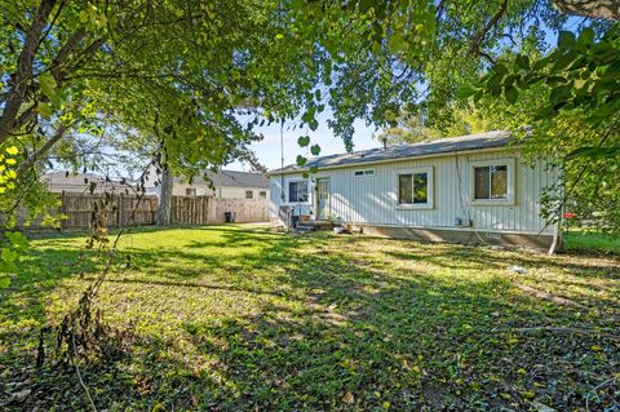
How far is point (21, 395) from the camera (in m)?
2.32
